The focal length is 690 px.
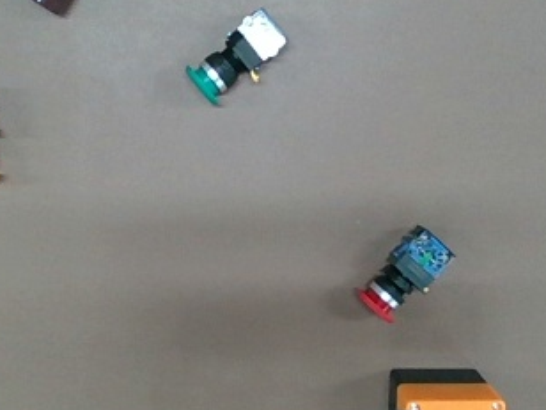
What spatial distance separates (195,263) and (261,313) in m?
0.07

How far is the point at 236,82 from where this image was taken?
0.55 metres

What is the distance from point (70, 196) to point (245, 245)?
15.2cm

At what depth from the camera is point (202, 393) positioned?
1.961 ft

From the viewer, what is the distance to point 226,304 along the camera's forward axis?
58.5 cm

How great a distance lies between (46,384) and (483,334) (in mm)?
377

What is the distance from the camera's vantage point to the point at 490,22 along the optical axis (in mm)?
556

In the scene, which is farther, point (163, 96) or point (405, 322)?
point (405, 322)

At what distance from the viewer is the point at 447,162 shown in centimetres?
57.3

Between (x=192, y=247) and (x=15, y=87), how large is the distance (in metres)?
0.20

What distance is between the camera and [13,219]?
566mm

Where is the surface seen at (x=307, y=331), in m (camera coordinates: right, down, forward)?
(0.029, 0.107, 0.592)

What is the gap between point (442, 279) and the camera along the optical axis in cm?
59.0

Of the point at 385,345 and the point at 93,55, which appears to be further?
the point at 385,345

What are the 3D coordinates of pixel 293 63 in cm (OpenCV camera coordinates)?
(1.6, -11.5, 55.5)

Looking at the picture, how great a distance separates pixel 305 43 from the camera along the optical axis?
0.55 m

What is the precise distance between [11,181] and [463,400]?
0.40 metres

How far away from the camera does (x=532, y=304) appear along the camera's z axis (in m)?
0.60

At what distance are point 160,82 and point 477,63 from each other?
258 millimetres

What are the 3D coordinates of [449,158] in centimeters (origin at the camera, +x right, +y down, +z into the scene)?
(14.5, -3.9, 57.3)

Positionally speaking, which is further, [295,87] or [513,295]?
[513,295]
